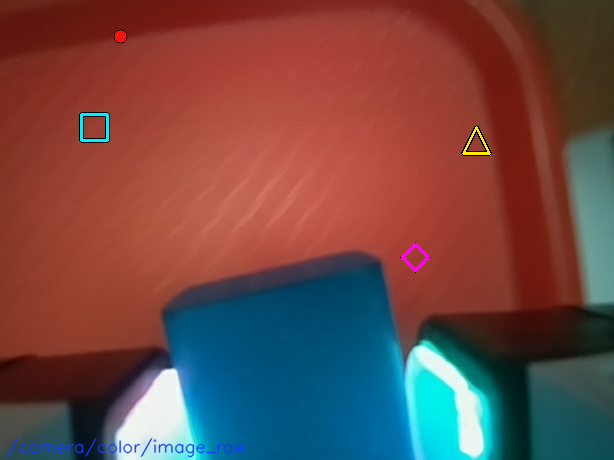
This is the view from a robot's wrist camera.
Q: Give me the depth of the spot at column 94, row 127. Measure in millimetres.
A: around 131 millimetres
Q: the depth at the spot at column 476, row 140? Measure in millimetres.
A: around 143 millimetres
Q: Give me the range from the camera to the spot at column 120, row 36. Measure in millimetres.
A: around 130 millimetres
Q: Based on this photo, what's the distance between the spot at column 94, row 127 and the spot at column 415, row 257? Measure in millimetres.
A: around 122 millimetres
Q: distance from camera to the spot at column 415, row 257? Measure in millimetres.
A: around 141 millimetres
